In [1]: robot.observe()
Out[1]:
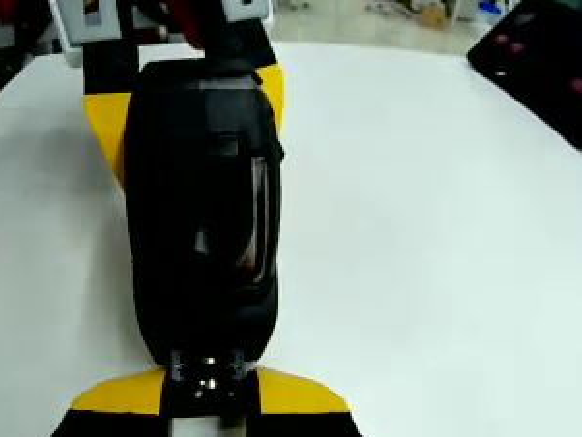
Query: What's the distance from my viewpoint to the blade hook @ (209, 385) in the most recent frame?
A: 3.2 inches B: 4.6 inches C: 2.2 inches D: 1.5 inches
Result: B
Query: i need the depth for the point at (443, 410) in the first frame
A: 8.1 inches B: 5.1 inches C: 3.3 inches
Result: B
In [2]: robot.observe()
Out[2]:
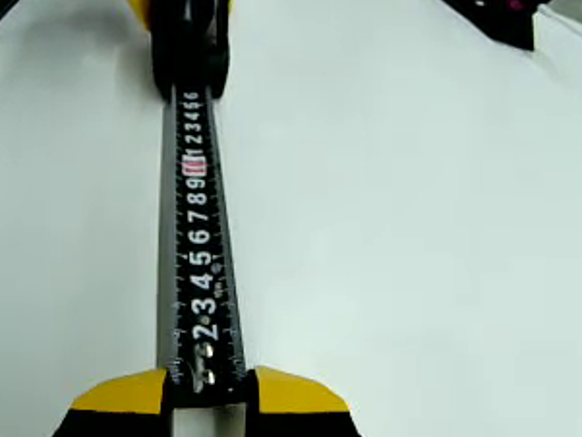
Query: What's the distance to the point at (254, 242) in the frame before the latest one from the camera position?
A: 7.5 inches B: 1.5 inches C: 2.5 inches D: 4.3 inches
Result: D
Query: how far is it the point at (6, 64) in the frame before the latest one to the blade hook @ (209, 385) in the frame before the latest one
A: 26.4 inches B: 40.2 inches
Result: B
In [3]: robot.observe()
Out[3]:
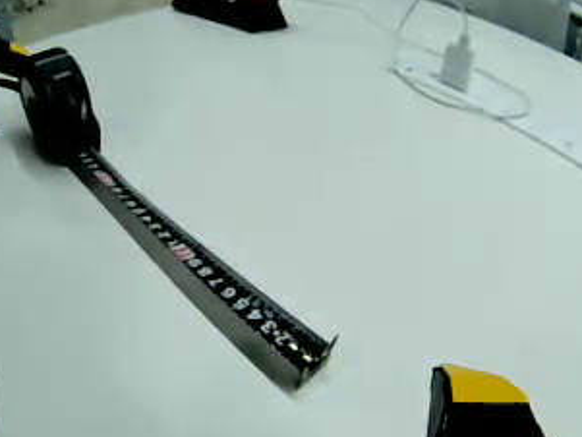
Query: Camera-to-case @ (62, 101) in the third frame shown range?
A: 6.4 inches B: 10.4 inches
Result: B
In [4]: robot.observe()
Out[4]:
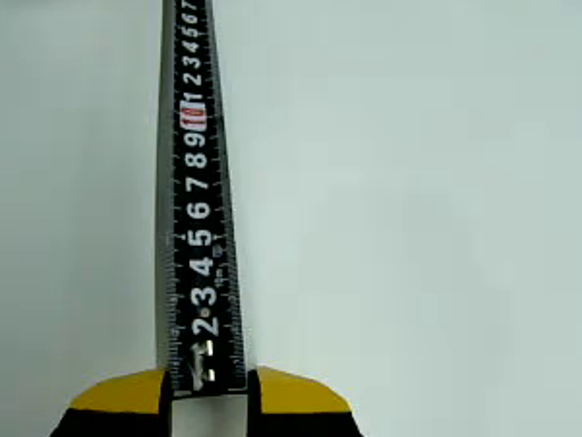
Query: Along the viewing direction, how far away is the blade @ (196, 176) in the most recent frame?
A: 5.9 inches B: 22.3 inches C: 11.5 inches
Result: A
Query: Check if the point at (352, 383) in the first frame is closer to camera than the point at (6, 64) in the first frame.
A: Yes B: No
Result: A
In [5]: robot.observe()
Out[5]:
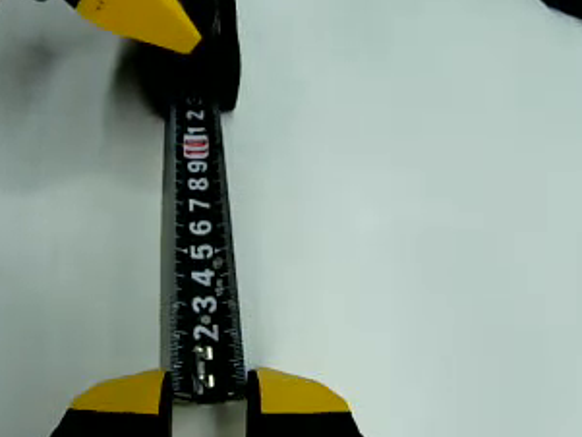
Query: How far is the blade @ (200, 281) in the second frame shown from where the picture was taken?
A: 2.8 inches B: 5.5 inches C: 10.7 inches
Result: B
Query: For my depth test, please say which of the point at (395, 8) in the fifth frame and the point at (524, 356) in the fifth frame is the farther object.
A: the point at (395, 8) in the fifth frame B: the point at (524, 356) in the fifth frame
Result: A
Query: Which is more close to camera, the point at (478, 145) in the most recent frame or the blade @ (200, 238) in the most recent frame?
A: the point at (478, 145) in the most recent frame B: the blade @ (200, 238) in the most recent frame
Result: B
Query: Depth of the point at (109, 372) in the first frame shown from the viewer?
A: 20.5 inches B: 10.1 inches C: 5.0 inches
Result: C
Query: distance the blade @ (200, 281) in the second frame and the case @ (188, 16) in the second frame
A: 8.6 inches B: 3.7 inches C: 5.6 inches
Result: C
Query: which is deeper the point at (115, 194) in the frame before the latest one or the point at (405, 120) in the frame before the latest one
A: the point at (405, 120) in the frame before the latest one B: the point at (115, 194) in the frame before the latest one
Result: A
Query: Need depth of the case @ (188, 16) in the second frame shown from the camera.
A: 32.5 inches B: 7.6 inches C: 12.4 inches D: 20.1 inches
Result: B
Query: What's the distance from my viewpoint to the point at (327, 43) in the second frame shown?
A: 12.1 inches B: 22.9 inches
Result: A
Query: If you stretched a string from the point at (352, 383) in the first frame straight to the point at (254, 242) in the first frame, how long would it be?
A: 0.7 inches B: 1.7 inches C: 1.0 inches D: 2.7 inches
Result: D
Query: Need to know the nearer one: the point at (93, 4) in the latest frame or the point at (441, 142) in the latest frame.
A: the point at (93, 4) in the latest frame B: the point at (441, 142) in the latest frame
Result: A
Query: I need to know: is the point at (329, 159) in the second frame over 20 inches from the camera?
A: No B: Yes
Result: A
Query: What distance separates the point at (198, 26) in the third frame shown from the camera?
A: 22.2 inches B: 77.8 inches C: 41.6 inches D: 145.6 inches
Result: A
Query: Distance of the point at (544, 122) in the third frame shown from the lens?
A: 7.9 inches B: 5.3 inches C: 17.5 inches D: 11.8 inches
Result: C
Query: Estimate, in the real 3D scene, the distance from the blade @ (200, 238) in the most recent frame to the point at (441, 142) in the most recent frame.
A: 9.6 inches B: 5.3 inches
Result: B
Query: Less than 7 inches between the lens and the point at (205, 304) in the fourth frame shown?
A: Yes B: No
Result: A
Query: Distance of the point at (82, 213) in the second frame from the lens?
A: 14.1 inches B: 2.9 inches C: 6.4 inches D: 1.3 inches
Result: C
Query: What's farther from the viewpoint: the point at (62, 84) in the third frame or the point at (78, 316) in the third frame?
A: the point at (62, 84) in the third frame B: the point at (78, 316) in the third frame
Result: A
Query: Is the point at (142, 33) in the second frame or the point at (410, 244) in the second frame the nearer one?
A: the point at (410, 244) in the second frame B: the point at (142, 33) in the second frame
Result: A
